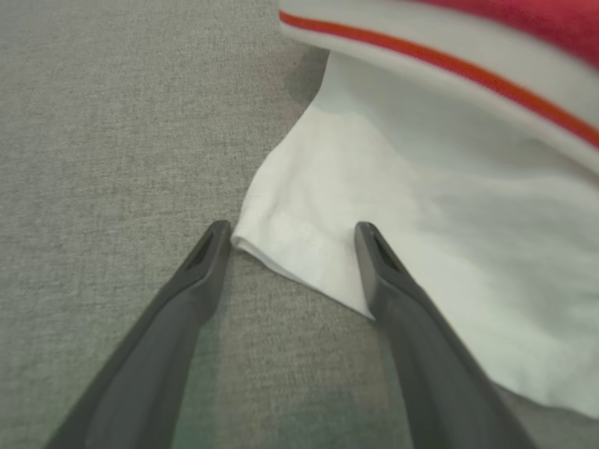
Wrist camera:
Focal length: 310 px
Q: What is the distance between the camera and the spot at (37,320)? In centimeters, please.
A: About 8.5 centimetres.
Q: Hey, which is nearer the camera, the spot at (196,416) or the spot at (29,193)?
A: The spot at (196,416).
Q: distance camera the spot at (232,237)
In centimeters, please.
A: About 9.4 centimetres.
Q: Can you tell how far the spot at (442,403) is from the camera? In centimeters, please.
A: About 5.8 centimetres.
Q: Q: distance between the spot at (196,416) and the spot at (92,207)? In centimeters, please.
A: About 7.7 centimetres.
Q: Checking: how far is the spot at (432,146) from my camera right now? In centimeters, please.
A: About 10.3 centimetres.
